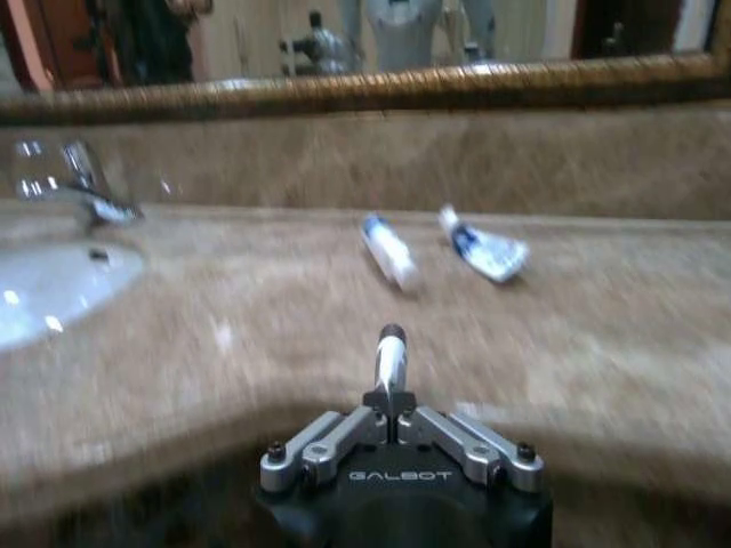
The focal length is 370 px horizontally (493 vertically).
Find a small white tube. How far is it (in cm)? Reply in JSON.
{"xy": [390, 251], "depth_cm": 46.0}
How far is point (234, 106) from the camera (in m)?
0.67
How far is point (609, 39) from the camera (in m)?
0.52
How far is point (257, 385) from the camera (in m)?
0.34
